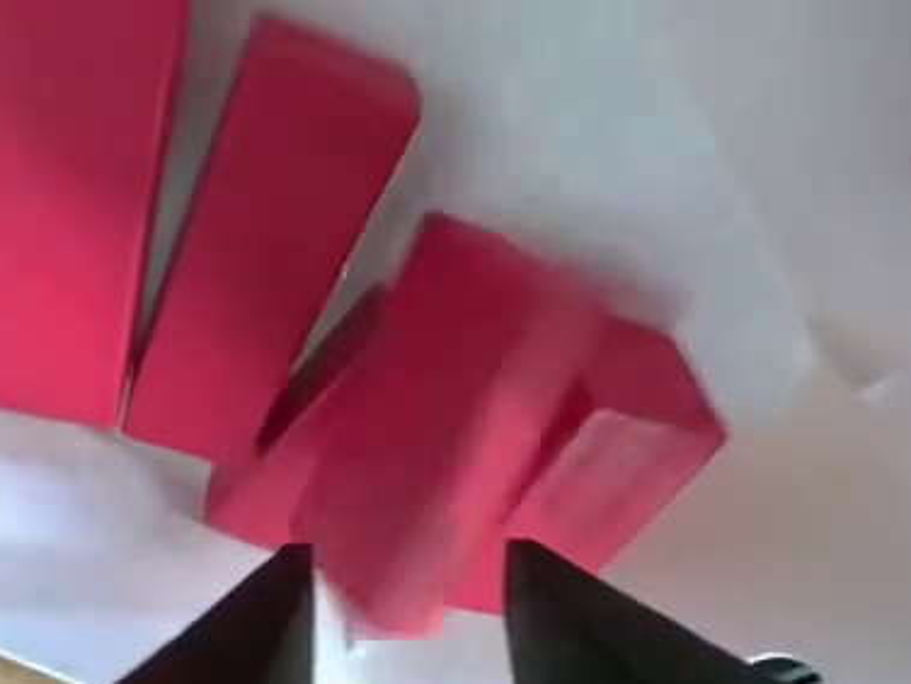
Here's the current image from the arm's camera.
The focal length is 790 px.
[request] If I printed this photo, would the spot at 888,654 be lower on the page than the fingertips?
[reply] Yes.
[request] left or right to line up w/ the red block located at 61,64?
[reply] Hmm, left.
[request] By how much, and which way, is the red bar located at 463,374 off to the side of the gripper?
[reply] Roughly 0.7 centimeters to the right for the red bar located at 463,374.
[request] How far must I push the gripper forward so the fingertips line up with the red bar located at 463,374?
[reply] 1.5 centimeters forward.
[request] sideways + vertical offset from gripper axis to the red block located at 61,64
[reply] Aligning the claw with the red block located at 61,64 in the gripper's frame takes 4.7 centimeters to the left and 6.5 centimeters up.
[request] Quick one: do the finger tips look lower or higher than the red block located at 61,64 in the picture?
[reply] The finger tips are lower in the picture.
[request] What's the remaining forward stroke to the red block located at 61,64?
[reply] 1.5 centimeters along the approach axis.
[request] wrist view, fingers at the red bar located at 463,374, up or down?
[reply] Looks like up.
